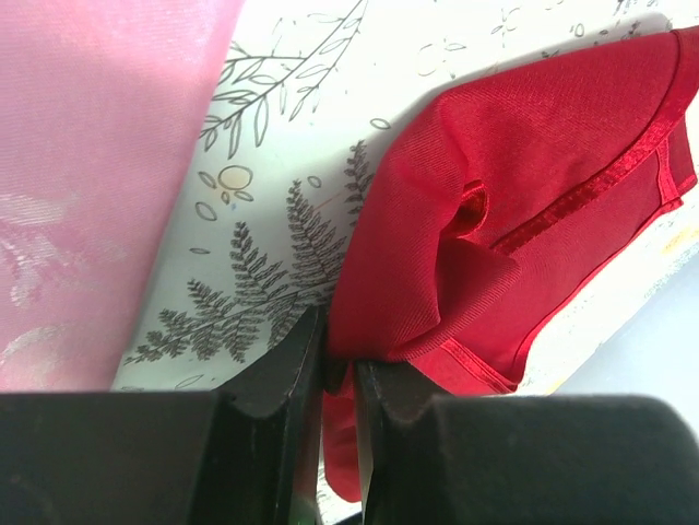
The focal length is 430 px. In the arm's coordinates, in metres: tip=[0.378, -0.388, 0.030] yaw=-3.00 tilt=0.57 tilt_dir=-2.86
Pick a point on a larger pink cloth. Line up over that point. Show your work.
Larger pink cloth: pixel (107, 82)
Spot straight below the gripper: (325, 303)
Gap right in the picture ≈ -0.042 m
Gap up in the picture ≈ 0.092 m
Picture right, in the arm's axes = (cos(yaw), sin(yaw)) = (cos(-3.00), sin(-3.00)) = (-0.990, -0.141)
Picture up, in the arm's axes = (-sin(yaw), cos(yaw)) = (0.141, -0.990)
Move = gap right * picture right + gap up * picture up = -0.042 * (-0.990, -0.141) + 0.092 * (0.141, -0.990) = (0.055, -0.085) m
Target = tip + move = (0.378, -0.388) + (0.055, -0.085) = (0.433, -0.473) m
Length of the move = sqrt(0.055^2 + (-0.085)^2) = 0.101 m
Lined up already (within 0.02 m)? 0.101 >= 0.02, so no
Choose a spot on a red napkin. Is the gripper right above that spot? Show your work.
Red napkin: pixel (535, 168)
Spot straight below the gripper: (325, 303)
Gap right in the picture ≈ 0.079 m
Gap up in the picture ≈ 0.036 m
Picture right, in the arm's axes = (cos(yaw), sin(yaw)) = (cos(-3.00), sin(-3.00)) = (-0.990, -0.141)
Picture up, in the arm's axes = (-sin(yaw), cos(yaw)) = (0.141, -0.990)
Move = gap right * picture right + gap up * picture up = 0.079 * (-0.990, -0.141) + 0.036 * (0.141, -0.990) = (-0.073, -0.047) m
Target = tip + move = (0.378, -0.388) + (-0.073, -0.047) = (0.305, -0.435) m
Length of the move = sqrt((-0.073)^2 + (-0.047)^2) = 0.087 m
Lined up (within 0.02 m)? 0.087 >= 0.02, so no
